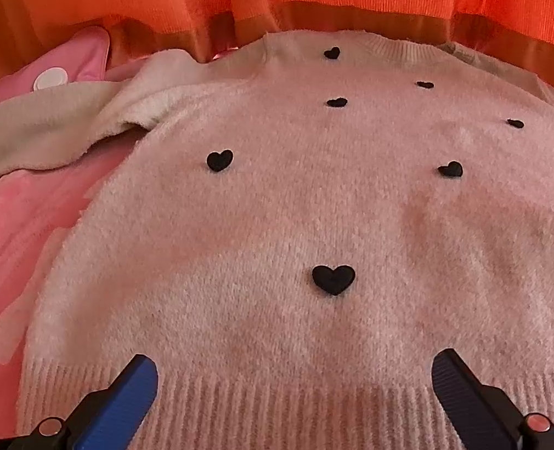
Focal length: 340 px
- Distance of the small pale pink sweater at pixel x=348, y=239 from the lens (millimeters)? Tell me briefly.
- 161 millimeters, roughly.
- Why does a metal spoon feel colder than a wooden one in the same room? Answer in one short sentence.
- Metal conducts heat away from your hand faster than wood does.
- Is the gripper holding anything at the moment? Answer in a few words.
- No, nothing between its fingers
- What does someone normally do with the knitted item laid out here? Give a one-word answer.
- Wear
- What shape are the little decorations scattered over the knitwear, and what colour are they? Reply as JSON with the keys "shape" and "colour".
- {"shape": "heart", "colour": "black"}
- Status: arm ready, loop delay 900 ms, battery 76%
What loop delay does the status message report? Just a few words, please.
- 900 ms
